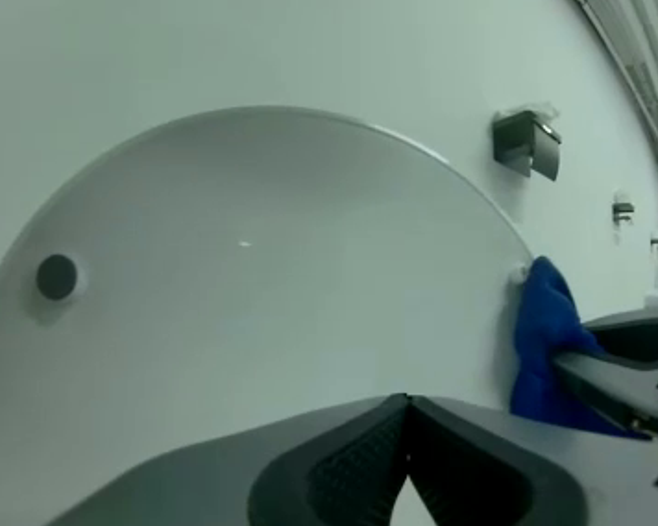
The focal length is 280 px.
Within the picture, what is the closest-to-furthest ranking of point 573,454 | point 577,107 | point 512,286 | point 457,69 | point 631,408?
point 573,454, point 631,408, point 512,286, point 457,69, point 577,107

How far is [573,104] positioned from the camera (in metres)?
0.750

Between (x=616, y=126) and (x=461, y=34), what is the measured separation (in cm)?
152.5

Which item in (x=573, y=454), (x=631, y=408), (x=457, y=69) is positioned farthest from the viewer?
(x=457, y=69)

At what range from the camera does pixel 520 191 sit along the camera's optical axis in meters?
0.587

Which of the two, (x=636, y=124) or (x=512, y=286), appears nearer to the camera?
(x=512, y=286)

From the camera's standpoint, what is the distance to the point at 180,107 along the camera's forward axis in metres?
0.333

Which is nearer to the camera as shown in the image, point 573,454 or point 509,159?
point 573,454

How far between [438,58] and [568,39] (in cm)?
111.0

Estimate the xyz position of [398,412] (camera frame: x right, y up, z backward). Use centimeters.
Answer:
(2.2, -5.3, -8.9)

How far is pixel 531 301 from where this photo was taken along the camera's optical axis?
0.160m

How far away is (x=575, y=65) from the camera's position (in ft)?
2.609

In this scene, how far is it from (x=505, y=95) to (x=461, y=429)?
81.6cm

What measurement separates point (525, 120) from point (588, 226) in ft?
2.215

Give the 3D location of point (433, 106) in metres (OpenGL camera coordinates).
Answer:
(0.191, 0.313, -0.477)

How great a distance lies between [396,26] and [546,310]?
1.912ft

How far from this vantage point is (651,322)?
10.3 centimetres

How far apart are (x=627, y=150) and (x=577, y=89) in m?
0.943

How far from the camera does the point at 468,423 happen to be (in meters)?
0.074

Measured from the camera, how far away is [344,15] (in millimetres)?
403

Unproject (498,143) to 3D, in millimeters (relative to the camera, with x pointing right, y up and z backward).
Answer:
(379, 287, -536)

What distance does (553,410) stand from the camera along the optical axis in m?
0.139

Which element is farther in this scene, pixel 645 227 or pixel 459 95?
pixel 645 227
